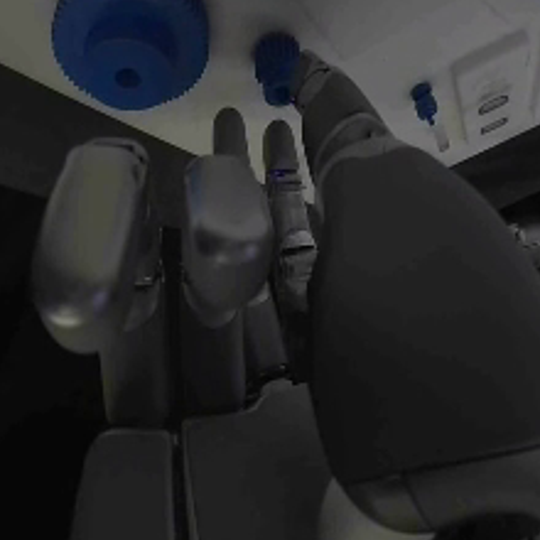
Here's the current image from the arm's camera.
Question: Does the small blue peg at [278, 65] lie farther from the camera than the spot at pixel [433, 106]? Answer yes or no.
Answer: no

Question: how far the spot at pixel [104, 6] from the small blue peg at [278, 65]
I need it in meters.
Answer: ~0.071 m

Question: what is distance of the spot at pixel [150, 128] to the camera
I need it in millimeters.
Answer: ~182 mm

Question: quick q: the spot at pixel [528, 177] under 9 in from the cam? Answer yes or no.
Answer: no

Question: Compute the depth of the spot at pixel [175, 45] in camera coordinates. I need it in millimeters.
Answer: ~114 mm

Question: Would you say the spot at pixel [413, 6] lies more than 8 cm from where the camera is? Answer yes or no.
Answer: yes

